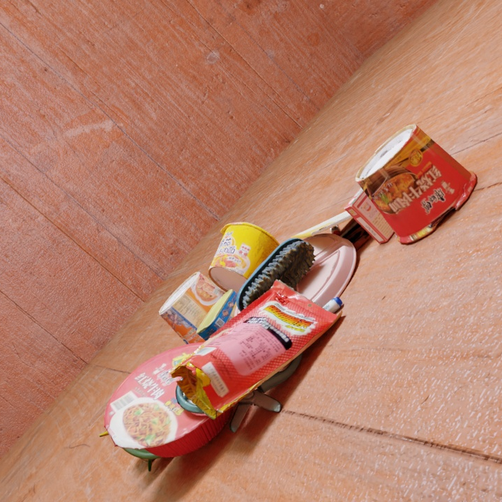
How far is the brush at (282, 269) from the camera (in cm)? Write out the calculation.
Opposite edges: (308, 243), (242, 310)
True size across the view ≈ 14.1 cm
Size in pixels = √((308 − 242)² + (310 − 243)²) = 94 px
Focal length ≈ 640 px
Distance = focal length × true size ÷ size in pixels = 640 × 14.1 ÷ 94 = 96.0 cm
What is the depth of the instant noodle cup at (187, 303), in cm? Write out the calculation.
Opposite edges: (214, 283), (175, 331)
True size across the view ≈ 13.1 cm
Size in pixels = √((214 − 175)² + (331 − 283)²) = 62 px
Distance = focal length × true size ÷ size in pixels = 640 × 13.1 ÷ 62 = 135.2 cm
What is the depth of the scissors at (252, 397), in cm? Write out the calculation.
Opposite edges: (175, 394), (300, 361)
True size across the view ≈ 16.8 cm
Size in pixels = √((300 − 175)² + (394 − 361)²) = 129 px
Distance = focal length × true size ÷ size in pixels = 640 × 16.8 ÷ 129 = 83.3 cm
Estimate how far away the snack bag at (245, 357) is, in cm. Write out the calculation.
Opposite edges: (188, 399), (309, 299)
True size across the view ≈ 20.0 cm
Size in pixels = √((309 − 188)² + (399 − 299)²) = 157 px
Distance = focal length × true size ÷ size in pixels = 640 × 20.0 ÷ 157 = 81.5 cm
